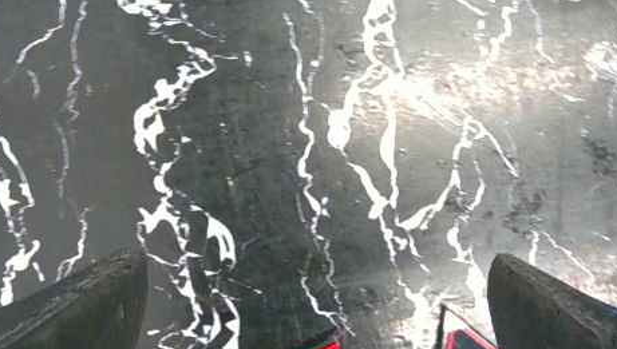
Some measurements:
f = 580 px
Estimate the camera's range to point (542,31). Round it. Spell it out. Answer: Twelve inches.
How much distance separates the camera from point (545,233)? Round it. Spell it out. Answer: Twelve inches.
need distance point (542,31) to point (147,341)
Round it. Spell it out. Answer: Eleven inches.
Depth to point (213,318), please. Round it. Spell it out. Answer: Thirteen inches.
